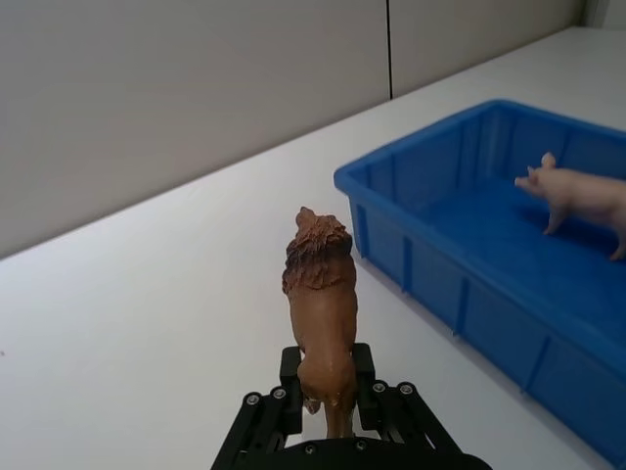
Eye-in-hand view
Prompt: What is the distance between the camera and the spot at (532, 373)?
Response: 187 millimeters

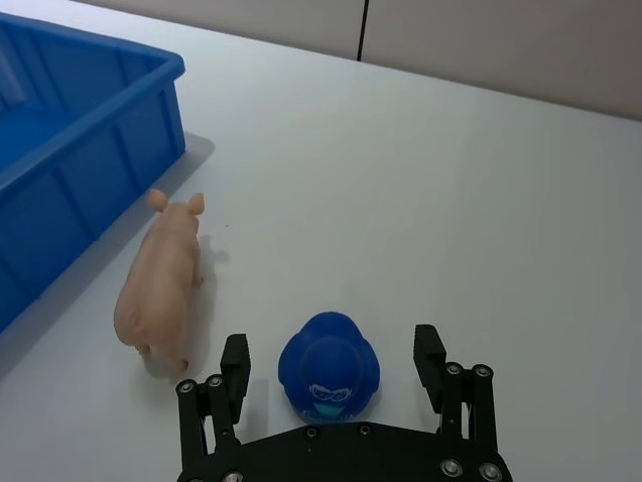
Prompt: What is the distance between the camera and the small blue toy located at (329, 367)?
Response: 159 millimeters

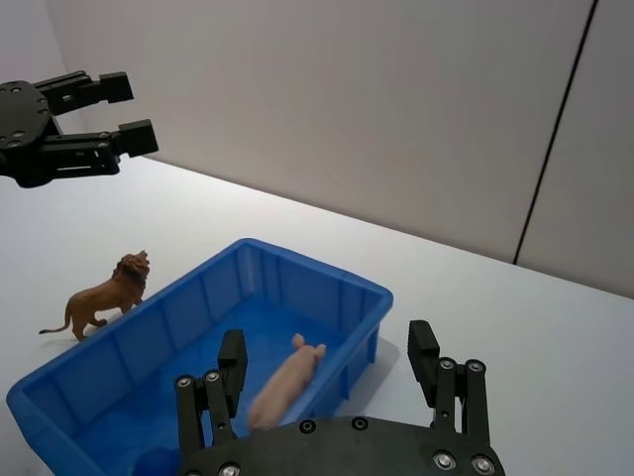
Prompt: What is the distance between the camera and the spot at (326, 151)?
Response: 585 millimeters

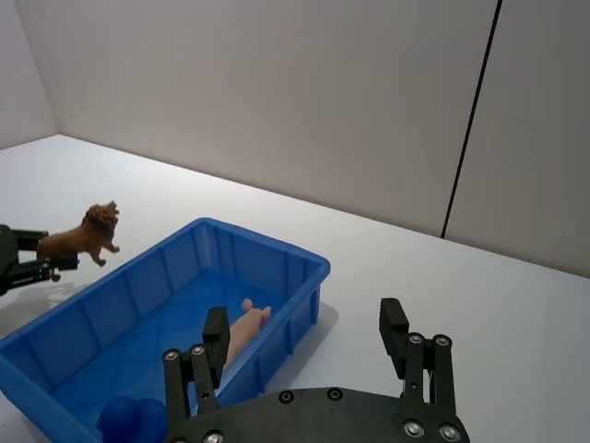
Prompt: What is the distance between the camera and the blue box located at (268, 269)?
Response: 408 millimeters

